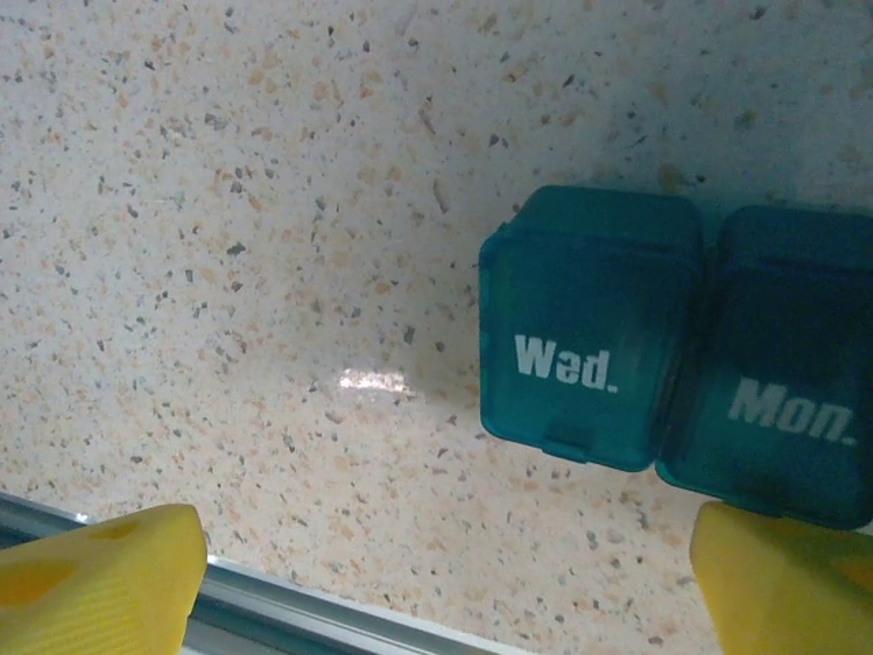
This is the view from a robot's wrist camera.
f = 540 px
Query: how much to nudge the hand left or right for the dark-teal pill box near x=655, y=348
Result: right 28 millimeters
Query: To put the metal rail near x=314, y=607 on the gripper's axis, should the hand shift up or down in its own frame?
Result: down
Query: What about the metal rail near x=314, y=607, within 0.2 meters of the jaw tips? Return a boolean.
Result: true
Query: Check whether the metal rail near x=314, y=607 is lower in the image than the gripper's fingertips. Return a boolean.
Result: true
